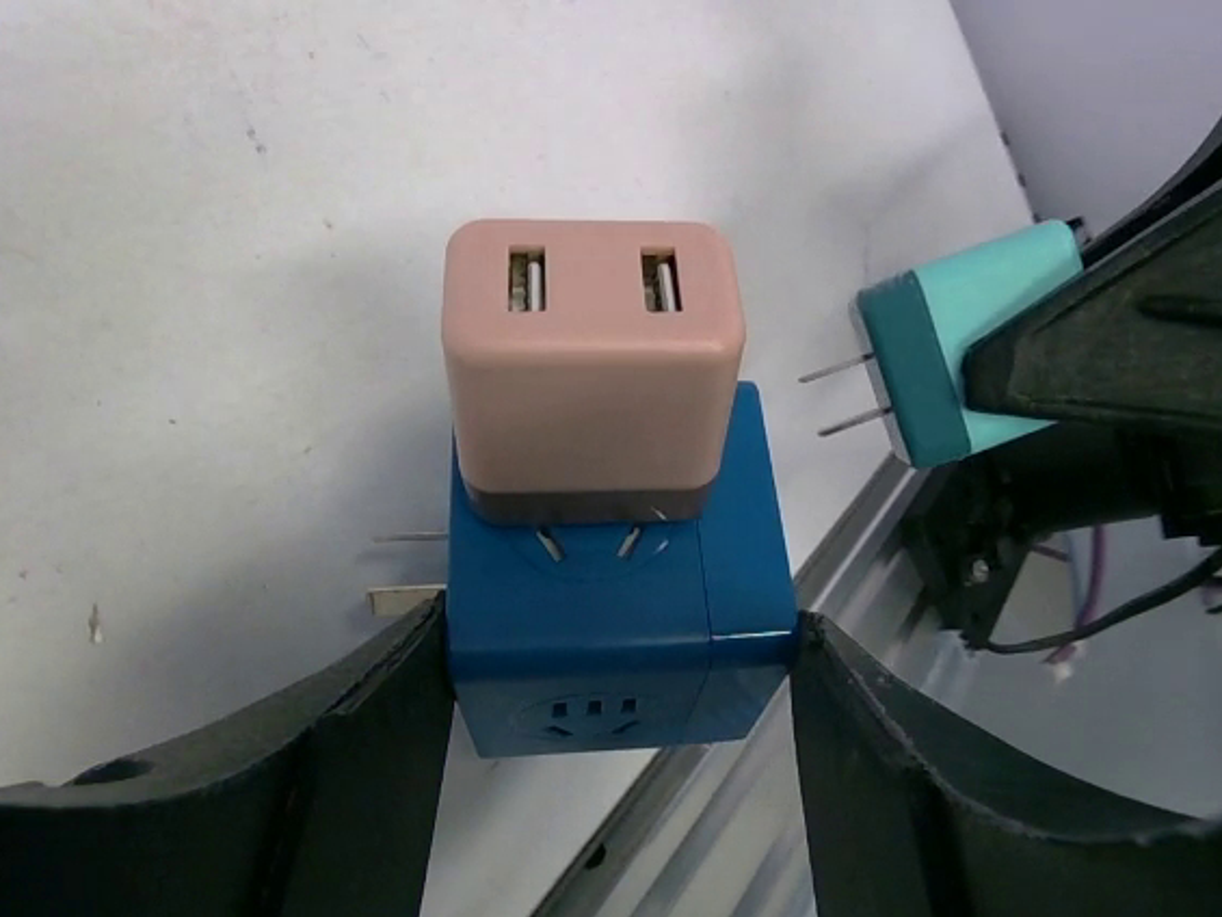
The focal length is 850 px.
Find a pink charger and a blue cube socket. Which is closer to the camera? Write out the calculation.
Pink charger: at (593, 334), depth ≈ 10.7 cm
Blue cube socket: at (593, 636), depth ≈ 13.5 cm
Depths: 10.7 < 13.5
Closer: pink charger
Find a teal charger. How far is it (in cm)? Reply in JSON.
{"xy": [924, 314], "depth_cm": 17.2}
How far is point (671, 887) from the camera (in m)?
0.23
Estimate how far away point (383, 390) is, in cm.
19.5
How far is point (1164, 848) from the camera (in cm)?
4.3
